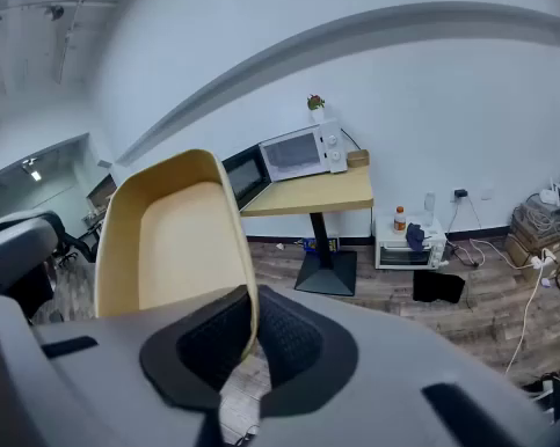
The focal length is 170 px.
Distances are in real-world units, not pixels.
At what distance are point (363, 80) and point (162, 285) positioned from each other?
4.025 feet

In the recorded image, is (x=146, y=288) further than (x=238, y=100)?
No

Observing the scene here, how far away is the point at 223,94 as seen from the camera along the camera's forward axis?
1.060 meters

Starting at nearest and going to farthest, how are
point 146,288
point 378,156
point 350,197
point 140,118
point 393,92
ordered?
point 146,288
point 350,197
point 393,92
point 378,156
point 140,118

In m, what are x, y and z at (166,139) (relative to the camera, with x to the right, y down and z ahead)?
(-1.215, -0.899, 1.499)

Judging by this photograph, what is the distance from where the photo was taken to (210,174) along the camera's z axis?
0.522ft

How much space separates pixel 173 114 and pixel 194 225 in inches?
66.33

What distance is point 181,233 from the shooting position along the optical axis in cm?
15.4

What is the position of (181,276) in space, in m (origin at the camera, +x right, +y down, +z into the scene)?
(-0.089, 0.051, 0.143)

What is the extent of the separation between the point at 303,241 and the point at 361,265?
0.483 meters

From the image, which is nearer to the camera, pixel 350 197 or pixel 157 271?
pixel 157 271

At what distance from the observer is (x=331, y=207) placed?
2.113 ft

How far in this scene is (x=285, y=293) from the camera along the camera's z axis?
0.099 metres

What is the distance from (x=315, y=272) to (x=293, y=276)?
173 mm

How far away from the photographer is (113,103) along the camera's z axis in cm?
126.8

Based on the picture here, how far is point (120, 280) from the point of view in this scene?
0.407 feet

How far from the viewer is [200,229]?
15.4 cm

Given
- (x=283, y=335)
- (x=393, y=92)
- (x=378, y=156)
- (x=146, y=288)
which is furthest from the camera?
(x=378, y=156)

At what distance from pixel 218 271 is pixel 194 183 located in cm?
9.4

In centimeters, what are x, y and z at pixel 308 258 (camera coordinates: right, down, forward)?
(23.6, 28.7, 142.8)

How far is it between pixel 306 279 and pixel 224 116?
1402mm

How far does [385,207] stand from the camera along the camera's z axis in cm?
117.9

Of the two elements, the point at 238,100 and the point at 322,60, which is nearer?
the point at 322,60
